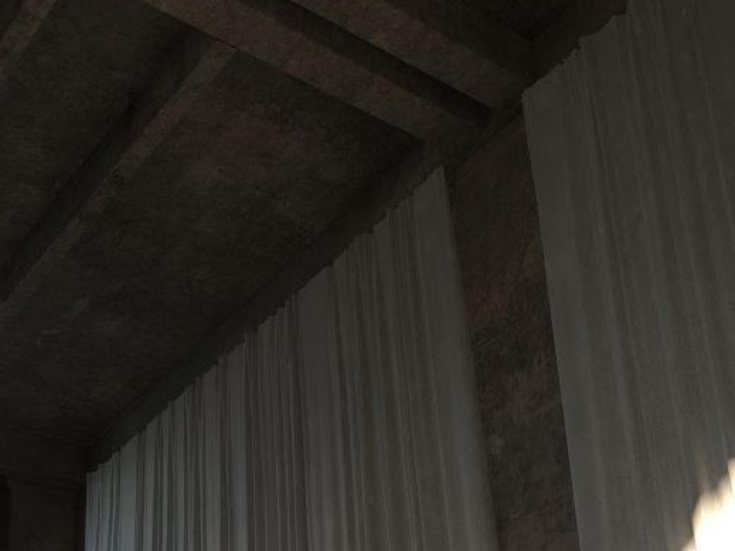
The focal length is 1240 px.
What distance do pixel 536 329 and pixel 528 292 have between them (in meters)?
0.39

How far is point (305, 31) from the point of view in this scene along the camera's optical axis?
1102cm

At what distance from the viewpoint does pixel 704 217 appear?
913 centimetres

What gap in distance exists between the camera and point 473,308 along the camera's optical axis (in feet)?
37.1

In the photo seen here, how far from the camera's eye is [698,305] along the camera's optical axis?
8.80 meters

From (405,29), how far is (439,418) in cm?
323

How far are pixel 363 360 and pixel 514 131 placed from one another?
2.57 m

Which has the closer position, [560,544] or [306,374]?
[560,544]

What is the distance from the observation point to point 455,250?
1158 cm

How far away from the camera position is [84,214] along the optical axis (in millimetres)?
12717

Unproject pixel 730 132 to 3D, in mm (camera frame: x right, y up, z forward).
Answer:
(2601, 1009, 9188)

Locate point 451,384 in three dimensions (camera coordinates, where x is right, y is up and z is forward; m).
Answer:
(0.73, -0.94, 10.94)

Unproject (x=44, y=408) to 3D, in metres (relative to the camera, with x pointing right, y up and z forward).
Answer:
(-4.30, -1.77, 16.84)

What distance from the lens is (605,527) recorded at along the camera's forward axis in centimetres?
884

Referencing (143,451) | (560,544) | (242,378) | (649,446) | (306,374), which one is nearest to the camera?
(649,446)

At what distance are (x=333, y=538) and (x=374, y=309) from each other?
7.45 ft

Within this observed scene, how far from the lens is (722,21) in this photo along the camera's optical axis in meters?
9.61

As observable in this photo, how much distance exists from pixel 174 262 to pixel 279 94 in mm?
2884

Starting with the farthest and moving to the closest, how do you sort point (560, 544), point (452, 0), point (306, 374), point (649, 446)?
point (306, 374) > point (452, 0) > point (560, 544) > point (649, 446)

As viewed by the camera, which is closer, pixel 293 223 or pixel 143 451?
pixel 293 223

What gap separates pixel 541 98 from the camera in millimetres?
11161

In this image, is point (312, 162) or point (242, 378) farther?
point (242, 378)

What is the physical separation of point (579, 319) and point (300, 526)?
12.9ft
